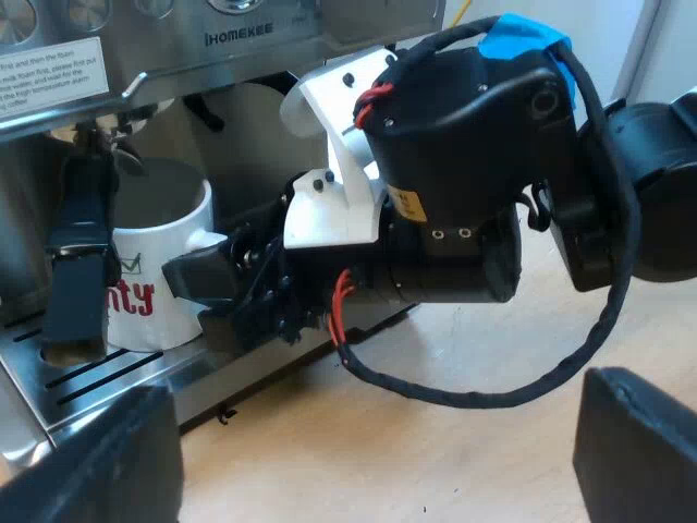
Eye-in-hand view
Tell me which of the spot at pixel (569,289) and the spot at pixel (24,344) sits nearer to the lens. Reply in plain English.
It's the spot at pixel (24,344).
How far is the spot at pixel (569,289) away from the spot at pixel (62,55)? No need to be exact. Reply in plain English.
Approximately 46 centimeters.
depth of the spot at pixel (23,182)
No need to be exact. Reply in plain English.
It's about 39 centimeters away.
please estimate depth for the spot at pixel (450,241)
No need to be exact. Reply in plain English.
Maybe 28 centimeters.
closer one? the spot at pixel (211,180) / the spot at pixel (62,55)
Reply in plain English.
The spot at pixel (62,55) is nearer the lens.
